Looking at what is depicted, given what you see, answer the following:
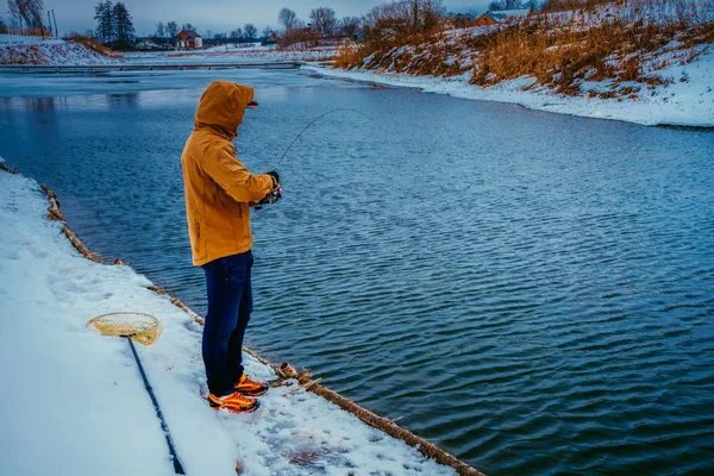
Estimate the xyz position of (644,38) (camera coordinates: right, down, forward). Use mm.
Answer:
(14945, -10365, 29281)

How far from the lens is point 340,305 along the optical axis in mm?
6625

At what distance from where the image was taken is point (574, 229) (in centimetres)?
918

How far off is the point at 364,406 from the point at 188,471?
5.78 feet

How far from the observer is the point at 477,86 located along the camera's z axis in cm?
3672

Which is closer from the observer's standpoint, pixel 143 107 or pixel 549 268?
pixel 549 268

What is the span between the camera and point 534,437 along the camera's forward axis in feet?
14.0

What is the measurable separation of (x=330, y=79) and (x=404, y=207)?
48.3 m

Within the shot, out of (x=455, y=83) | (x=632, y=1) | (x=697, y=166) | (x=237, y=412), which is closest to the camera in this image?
(x=237, y=412)

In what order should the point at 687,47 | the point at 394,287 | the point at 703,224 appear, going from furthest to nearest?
1. the point at 687,47
2. the point at 703,224
3. the point at 394,287

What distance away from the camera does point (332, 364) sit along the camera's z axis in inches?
211

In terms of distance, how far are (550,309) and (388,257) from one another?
2476 millimetres

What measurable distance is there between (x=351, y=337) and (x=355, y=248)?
278cm

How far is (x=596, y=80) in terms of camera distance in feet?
92.6

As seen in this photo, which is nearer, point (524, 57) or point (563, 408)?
point (563, 408)

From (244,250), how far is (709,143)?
56.5ft

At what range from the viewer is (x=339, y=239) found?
893 centimetres

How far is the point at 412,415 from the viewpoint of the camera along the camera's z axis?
4.56m

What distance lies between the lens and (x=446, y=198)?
11.3 m

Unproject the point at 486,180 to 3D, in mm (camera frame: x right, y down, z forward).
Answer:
(2929, -1309, 12773)

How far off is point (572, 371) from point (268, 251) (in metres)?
4.82

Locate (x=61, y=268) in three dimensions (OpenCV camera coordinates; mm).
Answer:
(-3479, 357, 6625)

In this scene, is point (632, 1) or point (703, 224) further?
point (632, 1)
